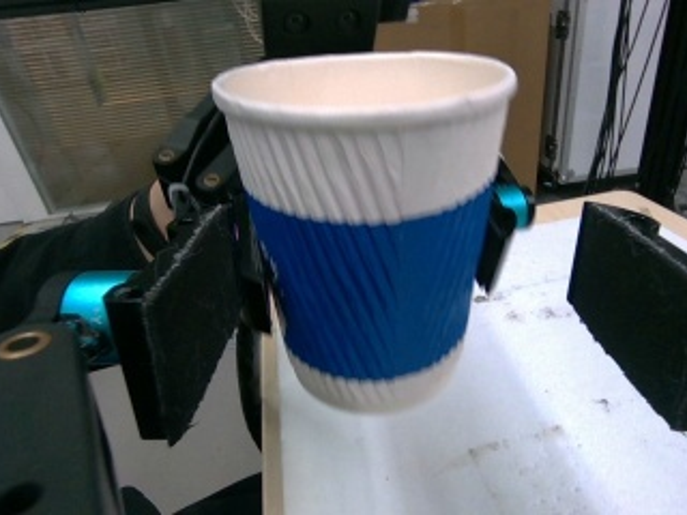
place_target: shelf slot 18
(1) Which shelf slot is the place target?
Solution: The place target is shelf slot 18.
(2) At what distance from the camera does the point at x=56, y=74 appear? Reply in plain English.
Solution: The camera's distance to the point at x=56, y=74 comes out to 218.3 centimeters.
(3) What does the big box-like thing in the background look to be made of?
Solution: Brown cardboard
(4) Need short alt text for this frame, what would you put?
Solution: Blue and white paper cup held above a white tabletop
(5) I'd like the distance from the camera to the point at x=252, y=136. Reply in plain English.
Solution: The estimated depth of the point at x=252, y=136 from the camera is 9.3 centimeters.
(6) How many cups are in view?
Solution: Just one
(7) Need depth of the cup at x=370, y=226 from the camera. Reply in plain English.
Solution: From the lens, the cup at x=370, y=226 is about 9.6 centimeters away.
